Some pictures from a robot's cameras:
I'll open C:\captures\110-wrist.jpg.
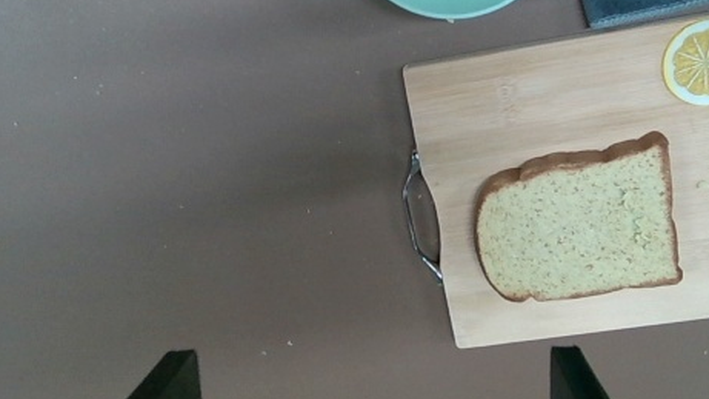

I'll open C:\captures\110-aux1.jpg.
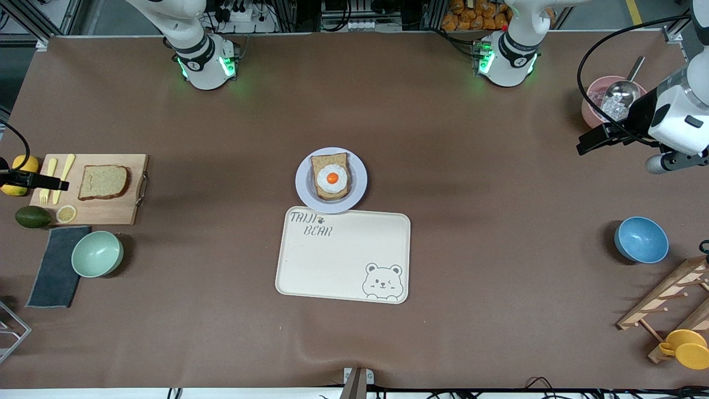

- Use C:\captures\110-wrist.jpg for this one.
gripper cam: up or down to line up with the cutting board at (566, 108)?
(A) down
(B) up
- B
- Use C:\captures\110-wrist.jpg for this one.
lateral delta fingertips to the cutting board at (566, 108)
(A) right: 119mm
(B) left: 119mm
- A
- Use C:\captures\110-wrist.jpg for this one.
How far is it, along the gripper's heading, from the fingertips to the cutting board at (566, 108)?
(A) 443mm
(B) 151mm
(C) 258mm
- C
